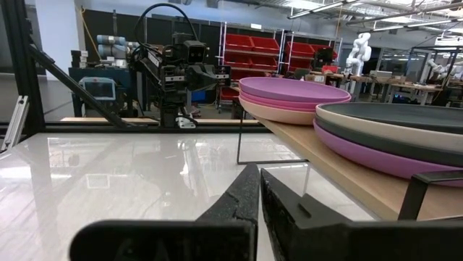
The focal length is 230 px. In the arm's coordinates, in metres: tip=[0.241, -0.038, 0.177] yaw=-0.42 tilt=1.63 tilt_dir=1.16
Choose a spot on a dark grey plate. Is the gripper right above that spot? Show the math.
Dark grey plate: pixel (422, 153)
Where the gripper would land: below the picture
Error right in the picture ≈ 0.127 m
Error up in the picture ≈ 0.058 m
Picture right, in the arm's axes = (cos(yaw), sin(yaw)) = (cos(-0.42), sin(-0.42)) = (0.913, -0.408)
Picture up, in the arm's axes = (-sin(yaw), cos(yaw)) = (0.408, 0.913)
Move = error right × picture right + error up × picture up = 0.127 × (0.913, -0.408) + 0.058 × (0.408, 0.913) = (0.140, 0.001) m
Target = tip + move = (0.241, -0.038) + (0.140, 0.001) = (0.381, -0.037) m
Distance to move = √(0.140² + 0.001²) = 0.140 m
Lined up (within 0.02 m)? 0.140 ≥ 0.02, so no
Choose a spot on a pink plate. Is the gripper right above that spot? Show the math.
Pink plate: pixel (291, 117)
Where the gripper would land: below the picture
Error right in the picture ≈ 0.075 m
Error up in the picture ≈ 0.224 m
Picture right, in the arm's axes = (cos(yaw), sin(yaw)) = (cos(-0.42), sin(-0.42)) = (0.913, -0.408)
Picture up, in the arm's axes = (-sin(yaw), cos(yaw)) = (0.408, 0.913)
Move = error right × picture right + error up × picture up = 0.075 × (0.913, -0.408) + 0.224 × (0.408, 0.913) = (0.160, 0.174) m
Target = tip + move = (0.241, -0.038) + (0.160, 0.174) = (0.401, 0.136) m
Distance to move = √(0.160² + 0.174²) = 0.236 m
Lined up (within 0.02 m)? 0.236 ≥ 0.02, so no
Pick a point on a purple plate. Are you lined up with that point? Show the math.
Purple plate: pixel (277, 84)
Where the gripper would land: below the picture
Error right in the picture ≈ 0.076 m
Error up in the picture ≈ 0.371 m
Picture right, in the arm's axes = (cos(yaw), sin(yaw)) = (cos(-0.42), sin(-0.42)) = (0.913, -0.408)
Picture up, in the arm's axes = (-sin(yaw), cos(yaw)) = (0.408, 0.913)
Move = error right × picture right + error up × picture up = 0.076 × (0.913, -0.408) + 0.371 × (0.408, 0.913) = (0.221, 0.308) m
Target = tip + move = (0.241, -0.038) + (0.221, 0.308) = (0.462, 0.270) m
Distance to move = √(0.221² + 0.308²) = 0.379 m
Lined up (within 0.02 m)? 0.379 ≥ 0.02, so no
